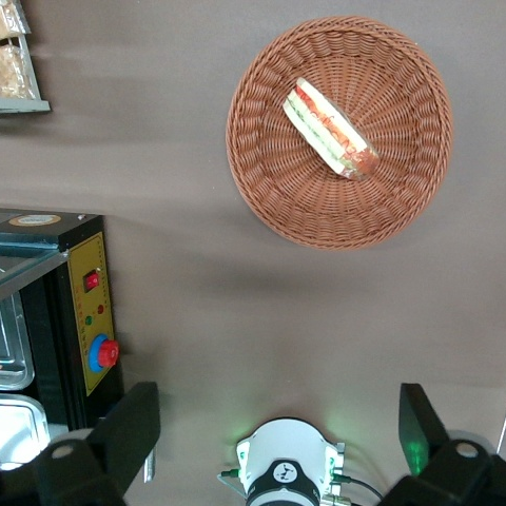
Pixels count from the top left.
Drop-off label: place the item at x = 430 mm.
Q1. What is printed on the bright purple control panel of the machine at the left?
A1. The machine's control panel is yellow, not purple.

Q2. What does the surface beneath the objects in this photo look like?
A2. It is a plain, smooth grey surface.

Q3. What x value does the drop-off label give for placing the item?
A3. The label gives an x value of 430 mm.

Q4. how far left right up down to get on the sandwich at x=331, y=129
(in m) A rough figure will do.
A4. right: 0.04 metres, up: 0.15 metres

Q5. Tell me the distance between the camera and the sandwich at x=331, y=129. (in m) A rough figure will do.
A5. 0.48 metres

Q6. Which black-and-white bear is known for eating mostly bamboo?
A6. The giant panda is known for eating mostly bamboo.

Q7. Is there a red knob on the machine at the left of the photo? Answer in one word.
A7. Yes

